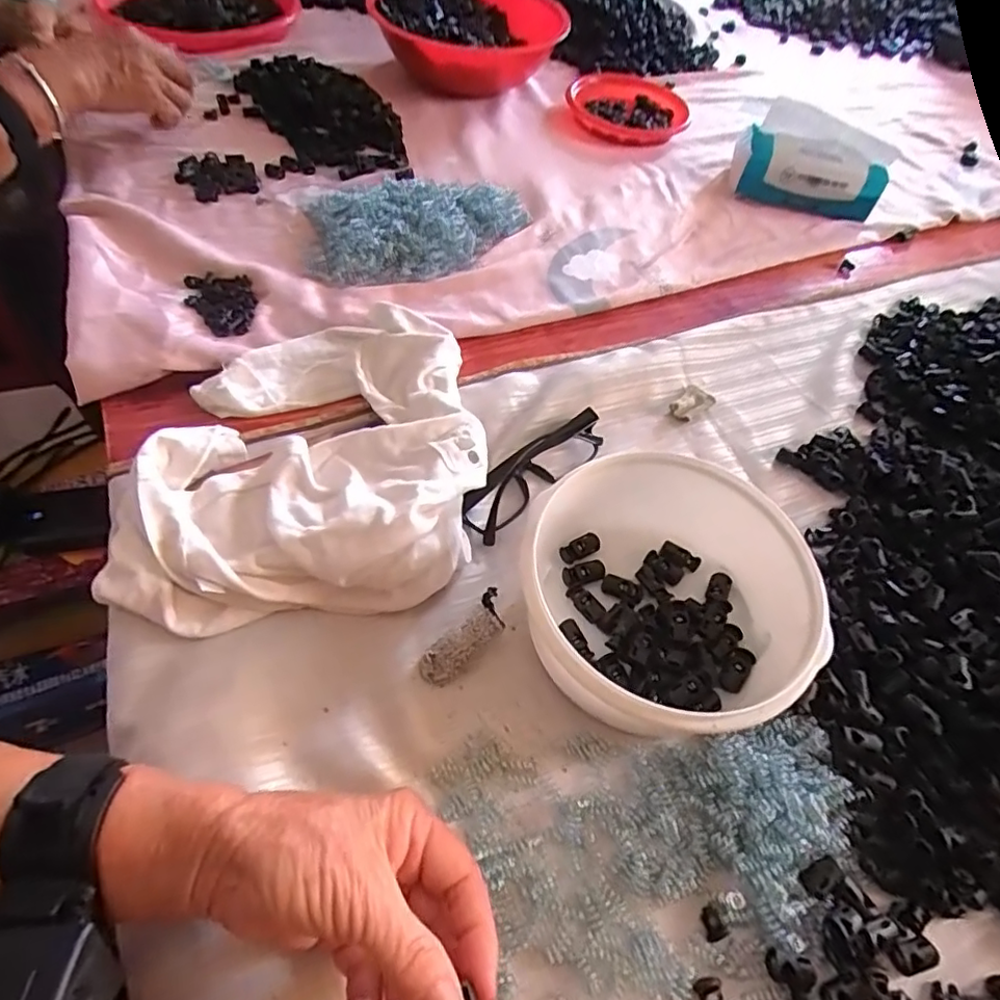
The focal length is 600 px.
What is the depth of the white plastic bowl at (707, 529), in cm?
34.7
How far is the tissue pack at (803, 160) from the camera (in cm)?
67.7
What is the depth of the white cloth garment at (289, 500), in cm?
42.4
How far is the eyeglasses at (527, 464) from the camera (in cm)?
43.2
